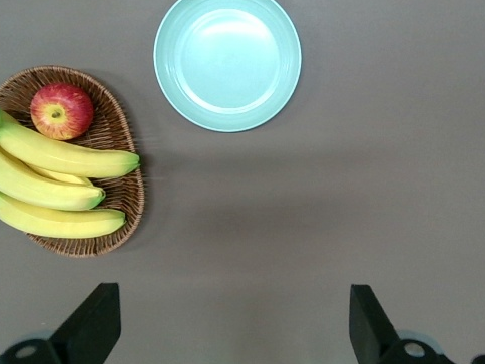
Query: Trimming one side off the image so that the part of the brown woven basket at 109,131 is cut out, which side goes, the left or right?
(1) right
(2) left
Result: 2
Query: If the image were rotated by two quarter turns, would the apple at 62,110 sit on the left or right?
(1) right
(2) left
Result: 1
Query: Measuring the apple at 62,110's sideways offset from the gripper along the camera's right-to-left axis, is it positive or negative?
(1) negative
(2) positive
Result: 2
